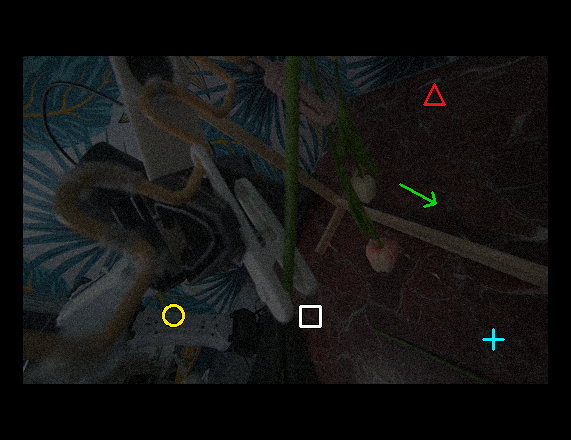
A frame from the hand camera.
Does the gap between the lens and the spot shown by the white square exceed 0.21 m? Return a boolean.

true

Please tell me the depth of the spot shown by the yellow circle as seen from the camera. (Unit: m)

0.395 m

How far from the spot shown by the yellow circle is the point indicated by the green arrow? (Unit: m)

0.556 m

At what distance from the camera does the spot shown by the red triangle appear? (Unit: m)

0.408 m

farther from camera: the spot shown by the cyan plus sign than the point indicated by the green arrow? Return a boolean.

false

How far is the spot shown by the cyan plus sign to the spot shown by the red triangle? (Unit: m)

0.439 m

